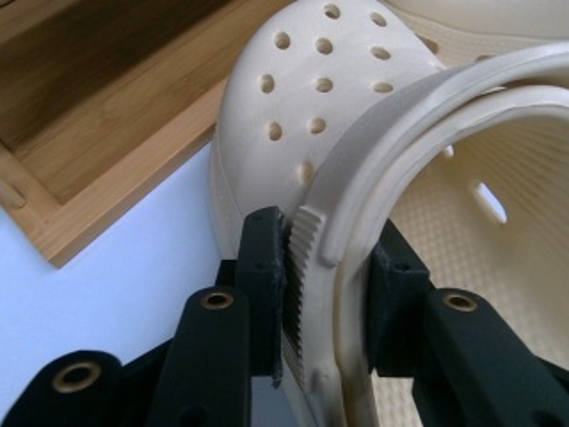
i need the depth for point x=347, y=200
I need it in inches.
About 3.1 in.

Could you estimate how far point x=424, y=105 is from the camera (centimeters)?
About 7.7 cm.

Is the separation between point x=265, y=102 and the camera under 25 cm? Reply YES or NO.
YES.

